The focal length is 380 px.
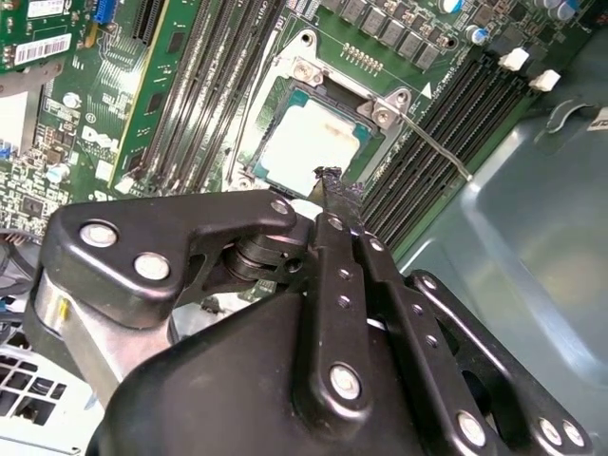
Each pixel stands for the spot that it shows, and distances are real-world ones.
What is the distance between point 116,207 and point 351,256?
0.060 meters

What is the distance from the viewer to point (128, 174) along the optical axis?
0.195 m

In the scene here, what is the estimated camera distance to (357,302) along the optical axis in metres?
0.085

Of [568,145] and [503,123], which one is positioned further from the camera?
[503,123]

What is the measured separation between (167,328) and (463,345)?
3.08 inches

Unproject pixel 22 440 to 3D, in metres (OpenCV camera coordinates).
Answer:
(-0.167, 0.128, 0.223)

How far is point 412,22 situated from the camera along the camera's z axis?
0.173 m

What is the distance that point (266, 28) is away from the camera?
0.570 ft

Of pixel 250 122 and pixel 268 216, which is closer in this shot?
pixel 268 216

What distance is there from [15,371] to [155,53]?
223mm

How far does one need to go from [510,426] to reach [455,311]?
0.107 feet

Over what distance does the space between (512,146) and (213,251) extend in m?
0.180

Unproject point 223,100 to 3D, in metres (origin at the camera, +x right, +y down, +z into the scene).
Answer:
(-0.040, -0.064, 0.191)

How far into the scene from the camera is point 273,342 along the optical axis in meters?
0.072

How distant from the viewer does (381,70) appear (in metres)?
0.185

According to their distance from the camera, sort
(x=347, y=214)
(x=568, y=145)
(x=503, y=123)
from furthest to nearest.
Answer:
1. (x=503, y=123)
2. (x=568, y=145)
3. (x=347, y=214)

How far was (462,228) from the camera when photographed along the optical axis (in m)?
0.210

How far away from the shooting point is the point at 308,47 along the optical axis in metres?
0.178

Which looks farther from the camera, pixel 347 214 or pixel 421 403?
pixel 347 214

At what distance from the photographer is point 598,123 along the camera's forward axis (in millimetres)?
160

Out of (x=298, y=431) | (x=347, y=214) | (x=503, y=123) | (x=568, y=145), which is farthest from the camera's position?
(x=503, y=123)

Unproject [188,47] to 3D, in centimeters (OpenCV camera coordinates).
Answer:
(-5.3, -8.4, 17.5)

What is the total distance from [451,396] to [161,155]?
0.604 feet
